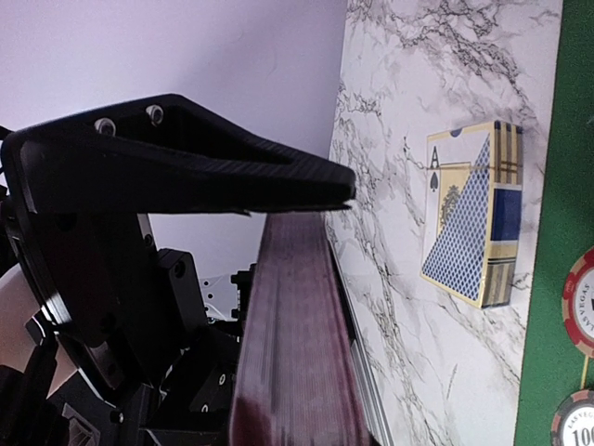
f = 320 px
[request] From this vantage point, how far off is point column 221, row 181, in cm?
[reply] 6.3
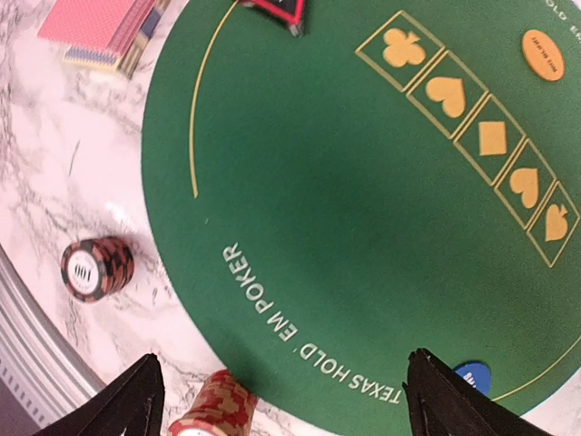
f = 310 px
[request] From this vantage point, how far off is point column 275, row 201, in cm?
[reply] 19.3
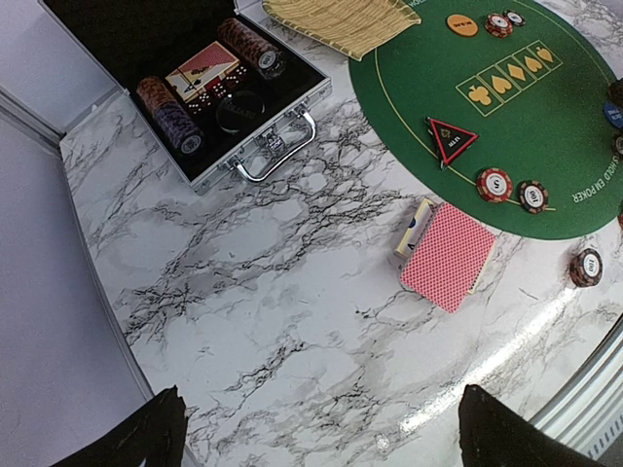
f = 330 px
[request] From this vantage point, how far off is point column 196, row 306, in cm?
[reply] 34.0
